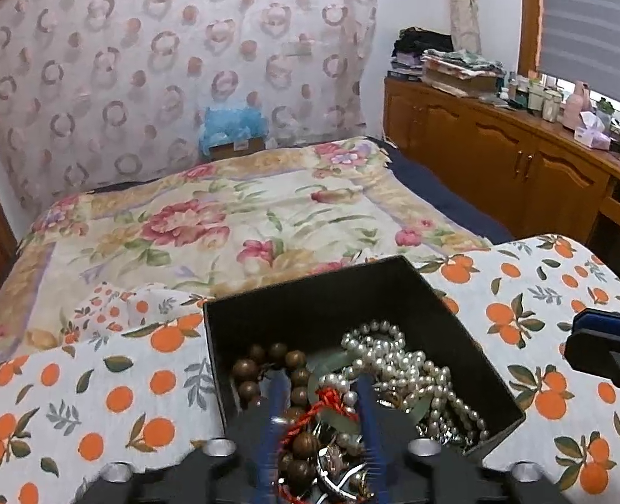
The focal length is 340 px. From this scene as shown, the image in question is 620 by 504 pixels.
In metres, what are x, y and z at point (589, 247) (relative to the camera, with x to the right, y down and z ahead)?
(1.063, -0.059, 0.988)

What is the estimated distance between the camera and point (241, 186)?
3.730 feet

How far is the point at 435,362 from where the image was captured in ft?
0.617

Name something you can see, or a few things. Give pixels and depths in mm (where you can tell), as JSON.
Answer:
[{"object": "red cord", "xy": [327, 400]}, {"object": "black open box", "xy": [506, 398], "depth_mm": 131}, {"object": "floral blanket", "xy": [240, 215], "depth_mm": 971}, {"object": "wooden cabinet", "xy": [517, 154], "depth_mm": 1222}, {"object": "pearl necklace", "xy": [401, 359]}]

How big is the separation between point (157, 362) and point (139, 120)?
6.070ft

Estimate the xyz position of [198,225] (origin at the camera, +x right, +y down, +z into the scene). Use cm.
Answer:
(-31.3, -8.0, 93.3)

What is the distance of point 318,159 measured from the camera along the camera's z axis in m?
1.287

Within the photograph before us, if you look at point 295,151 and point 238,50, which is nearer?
point 295,151

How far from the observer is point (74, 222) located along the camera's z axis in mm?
978

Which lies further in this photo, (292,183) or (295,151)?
(295,151)

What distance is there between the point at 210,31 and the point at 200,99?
40.5cm

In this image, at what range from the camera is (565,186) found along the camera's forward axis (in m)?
1.022

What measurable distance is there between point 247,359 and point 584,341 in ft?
0.595

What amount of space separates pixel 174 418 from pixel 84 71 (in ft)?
6.433

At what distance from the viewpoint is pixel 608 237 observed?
987 mm

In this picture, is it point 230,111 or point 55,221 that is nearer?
point 55,221

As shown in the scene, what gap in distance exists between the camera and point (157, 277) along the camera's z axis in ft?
2.453

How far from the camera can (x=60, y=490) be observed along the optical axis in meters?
0.131
